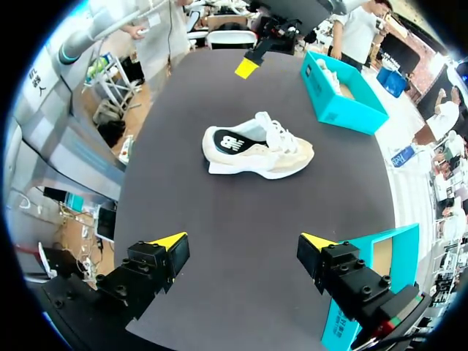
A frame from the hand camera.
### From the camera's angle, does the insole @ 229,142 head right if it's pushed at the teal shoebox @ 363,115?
yes

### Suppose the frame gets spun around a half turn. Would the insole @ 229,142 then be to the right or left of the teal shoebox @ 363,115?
right

